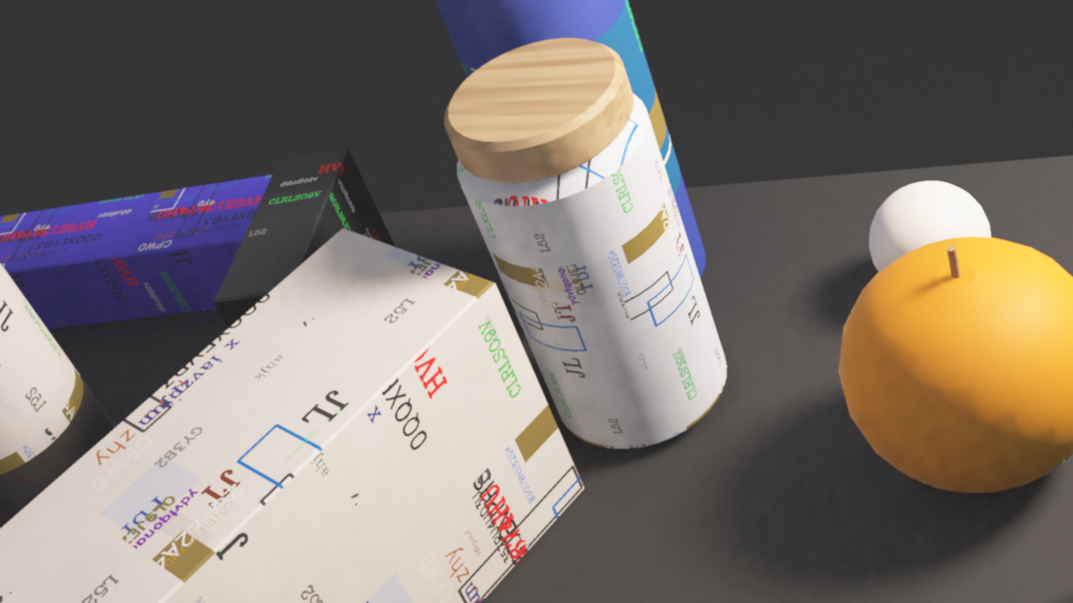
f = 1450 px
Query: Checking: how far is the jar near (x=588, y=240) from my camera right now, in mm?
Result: 425 millimeters
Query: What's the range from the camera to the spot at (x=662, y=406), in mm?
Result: 470 millimeters
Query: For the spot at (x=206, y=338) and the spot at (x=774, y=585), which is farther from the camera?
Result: the spot at (x=206, y=338)
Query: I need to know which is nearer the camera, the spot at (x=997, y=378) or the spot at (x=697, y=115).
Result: the spot at (x=997, y=378)
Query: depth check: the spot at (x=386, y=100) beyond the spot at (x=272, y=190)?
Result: yes
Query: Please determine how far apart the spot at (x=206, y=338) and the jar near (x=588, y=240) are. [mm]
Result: 247 millimeters
